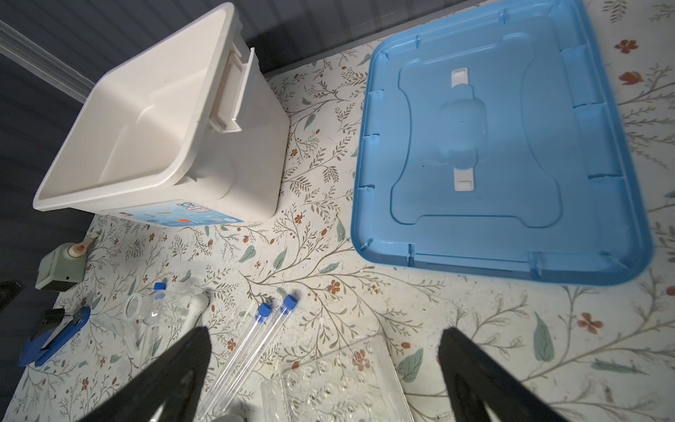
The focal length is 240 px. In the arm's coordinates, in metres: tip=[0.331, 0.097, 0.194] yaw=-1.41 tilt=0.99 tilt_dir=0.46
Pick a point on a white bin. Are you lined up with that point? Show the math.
White bin: pixel (209, 101)
Going straight down, the gripper lands at: (393, 333)
Gap right in the picture ≈ -0.125 m
Gap up in the picture ≈ 0.192 m
Picture right, in the arm's axes = (cos(yaw), sin(yaw)) = (cos(-1.41), sin(-1.41)) = (0.160, -0.987)
Picture up, in the arm's axes = (-sin(yaw), cos(yaw)) = (0.987, 0.160)
Move = gap right × picture right + gap up × picture up = -0.125 × (0.160, -0.987) + 0.192 × (0.987, 0.160) = (0.170, 0.154) m
Target = tip + move = (0.331, 0.097) + (0.170, 0.154) = (0.501, 0.251) m
Length of the move = √(0.170² + 0.154²) = 0.229 m
Lined up (within 0.02 m)? 0.229 ≥ 0.02, so no
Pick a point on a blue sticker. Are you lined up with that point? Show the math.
Blue sticker: pixel (181, 213)
Going straight down, the gripper lands at: (393, 333)
Gap right in the picture ≈ -0.263 m
Gap up in the picture ≈ 0.144 m
Picture right, in the arm's axes = (cos(yaw), sin(yaw)) = (cos(-1.41), sin(-1.41)) = (0.160, -0.987)
Picture up, in the arm's axes = (-sin(yaw), cos(yaw)) = (0.987, 0.160)
Move = gap right × picture right + gap up × picture up = -0.263 × (0.160, -0.987) + 0.144 × (0.987, 0.160) = (0.100, 0.283) m
Target = tip + move = (0.331, 0.097) + (0.100, 0.283) = (0.431, 0.380) m
Length of the move = √(0.100² + 0.283²) = 0.300 m
Lined up (within 0.02 m)? 0.300 ≥ 0.02, so no
